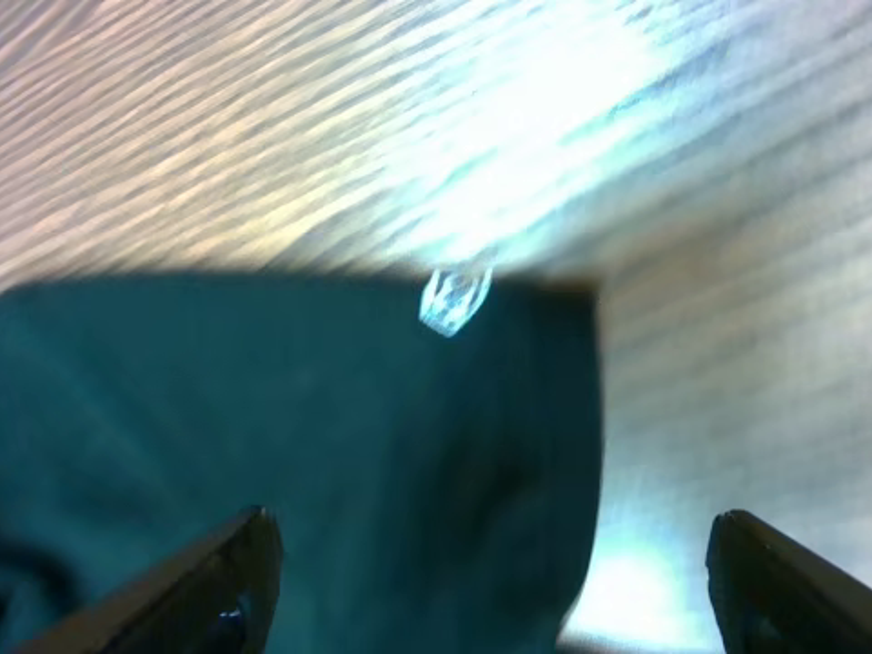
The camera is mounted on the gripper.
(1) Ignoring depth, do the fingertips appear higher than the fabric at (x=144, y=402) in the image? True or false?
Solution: False.
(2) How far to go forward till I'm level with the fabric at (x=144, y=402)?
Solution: 3.6 in in the pointing direction.
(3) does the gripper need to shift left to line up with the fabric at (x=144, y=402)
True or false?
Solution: true
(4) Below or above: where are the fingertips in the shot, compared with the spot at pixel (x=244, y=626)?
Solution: The fingertips appear above the spot at pixel (x=244, y=626) in the shot.
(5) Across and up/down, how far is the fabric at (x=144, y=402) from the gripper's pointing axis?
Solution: Go 4.5 in left and 1.2 in down.
